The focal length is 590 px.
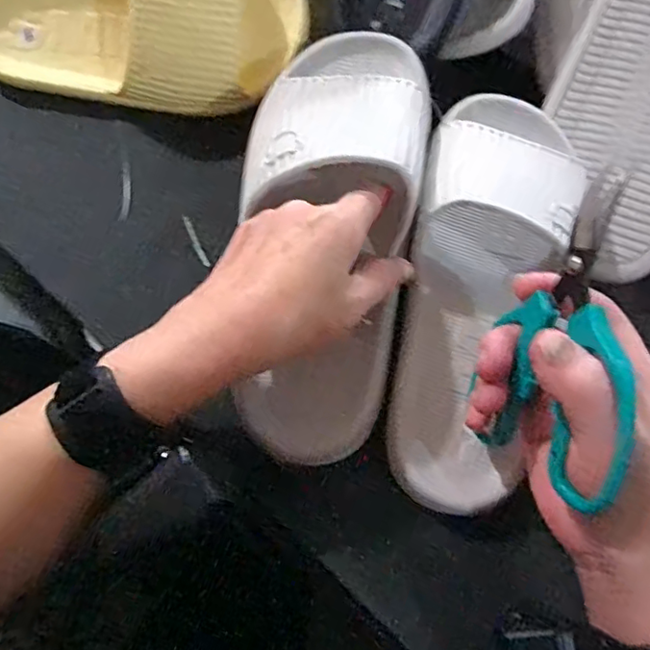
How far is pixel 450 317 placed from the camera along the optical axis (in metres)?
0.35

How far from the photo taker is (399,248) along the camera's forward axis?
13.67 inches

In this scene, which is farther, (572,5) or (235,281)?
(572,5)

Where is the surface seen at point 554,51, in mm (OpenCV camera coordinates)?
(170, -203, 440)

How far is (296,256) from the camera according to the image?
27.8cm

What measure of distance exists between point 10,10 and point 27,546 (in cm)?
39.2

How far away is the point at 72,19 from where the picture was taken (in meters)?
0.44

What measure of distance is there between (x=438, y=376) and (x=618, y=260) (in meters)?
0.16

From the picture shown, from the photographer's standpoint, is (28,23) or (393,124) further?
(28,23)

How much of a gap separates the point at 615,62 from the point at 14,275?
708mm

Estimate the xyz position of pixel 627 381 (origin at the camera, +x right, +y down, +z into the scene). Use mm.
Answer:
(120, 22, 235)

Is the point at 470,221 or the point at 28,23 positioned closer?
the point at 470,221

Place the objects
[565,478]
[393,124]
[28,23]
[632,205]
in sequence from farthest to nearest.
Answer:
[28,23] → [632,205] → [393,124] → [565,478]

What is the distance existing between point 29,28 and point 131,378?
1.097 ft

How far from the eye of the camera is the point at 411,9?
416 mm

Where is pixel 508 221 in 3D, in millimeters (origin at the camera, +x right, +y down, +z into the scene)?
(106, -60, 344)

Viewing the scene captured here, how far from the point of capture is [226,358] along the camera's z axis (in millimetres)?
270

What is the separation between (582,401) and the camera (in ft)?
0.78

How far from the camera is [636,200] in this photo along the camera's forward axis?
1.285 ft

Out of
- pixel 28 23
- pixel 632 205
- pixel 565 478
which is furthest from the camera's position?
pixel 28 23

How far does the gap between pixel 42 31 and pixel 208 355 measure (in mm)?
334

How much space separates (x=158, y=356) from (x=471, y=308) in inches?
7.26

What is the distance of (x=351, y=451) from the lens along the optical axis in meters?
0.34
